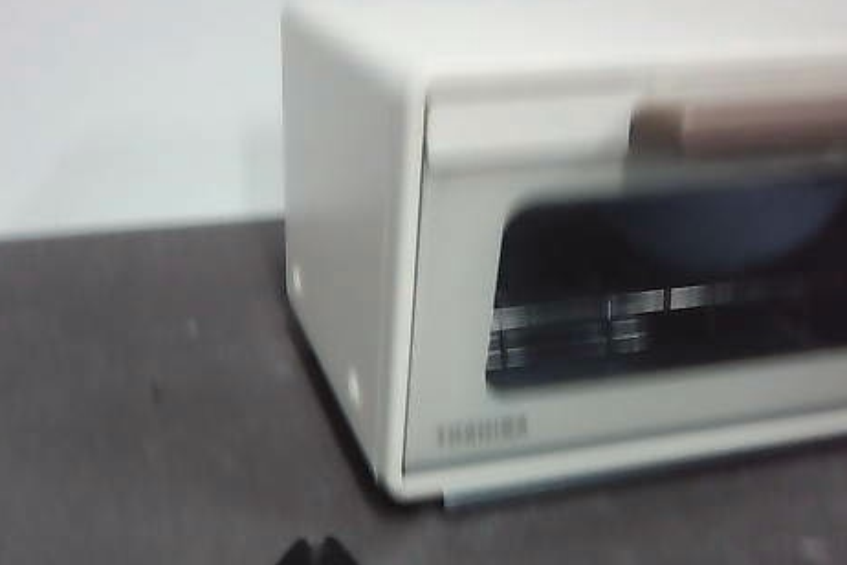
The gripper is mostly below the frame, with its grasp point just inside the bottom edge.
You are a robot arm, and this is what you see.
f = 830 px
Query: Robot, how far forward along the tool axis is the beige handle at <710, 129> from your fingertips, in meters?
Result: Estimated 0.174 m.
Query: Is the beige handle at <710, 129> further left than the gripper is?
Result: No.
